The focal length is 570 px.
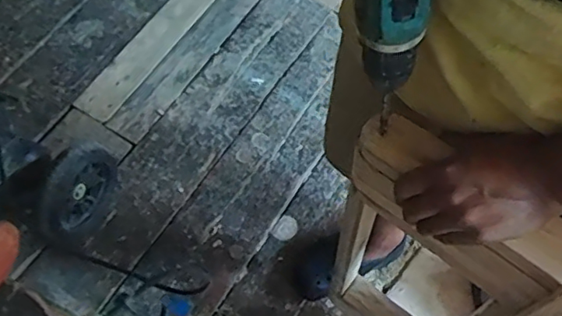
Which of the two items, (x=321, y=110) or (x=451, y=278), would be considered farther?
(x=321, y=110)

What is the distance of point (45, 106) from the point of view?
4.713 feet

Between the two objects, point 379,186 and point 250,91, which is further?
point 250,91

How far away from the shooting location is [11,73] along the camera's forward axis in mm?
1475

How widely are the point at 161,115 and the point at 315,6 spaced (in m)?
0.511

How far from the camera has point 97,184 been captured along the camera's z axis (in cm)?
123.4

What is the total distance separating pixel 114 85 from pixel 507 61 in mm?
1220

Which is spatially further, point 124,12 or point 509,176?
point 124,12

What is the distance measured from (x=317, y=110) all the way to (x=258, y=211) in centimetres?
29.6

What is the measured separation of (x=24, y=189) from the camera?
4.032 ft

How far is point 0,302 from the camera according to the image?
1.275 ft

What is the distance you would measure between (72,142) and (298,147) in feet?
1.756

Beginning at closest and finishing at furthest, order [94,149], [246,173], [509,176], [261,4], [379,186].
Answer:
[509,176], [379,186], [94,149], [246,173], [261,4]

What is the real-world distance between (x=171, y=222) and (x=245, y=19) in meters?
0.601

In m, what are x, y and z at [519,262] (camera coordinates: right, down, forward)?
(0.188, 0.083, 0.452)

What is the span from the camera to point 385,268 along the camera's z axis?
121.2cm

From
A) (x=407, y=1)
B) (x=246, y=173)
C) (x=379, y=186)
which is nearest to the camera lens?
(x=407, y=1)

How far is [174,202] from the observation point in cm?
129.1

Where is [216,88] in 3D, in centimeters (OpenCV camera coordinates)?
(-16.1, -17.4, 143.2)

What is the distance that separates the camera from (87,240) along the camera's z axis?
1.264m

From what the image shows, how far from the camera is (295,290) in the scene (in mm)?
1206

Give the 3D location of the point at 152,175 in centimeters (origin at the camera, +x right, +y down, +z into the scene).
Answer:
(-29.6, 4.0, 132.4)

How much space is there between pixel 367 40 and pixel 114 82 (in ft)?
3.912
